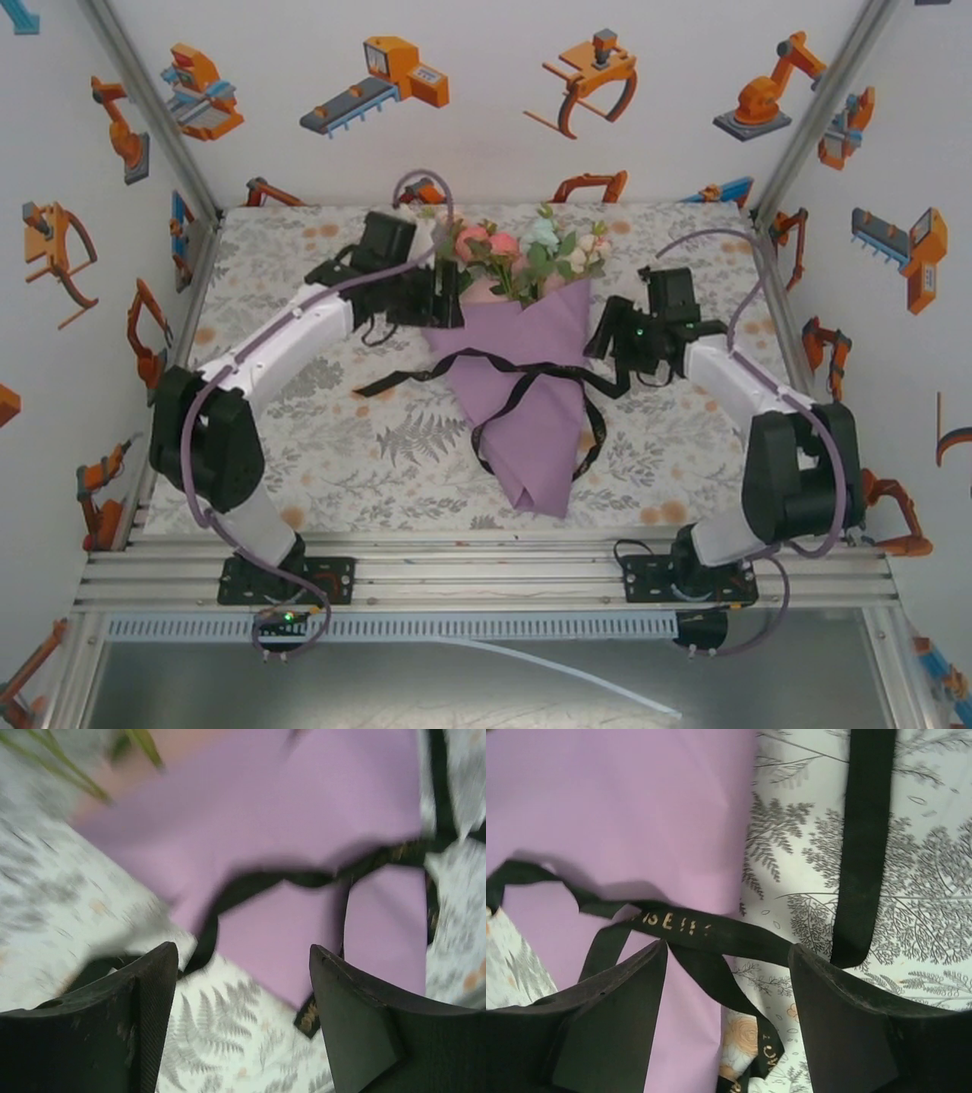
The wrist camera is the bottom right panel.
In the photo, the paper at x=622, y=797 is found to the left of the gripper.
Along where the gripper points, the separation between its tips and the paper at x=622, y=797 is 0.105 m.
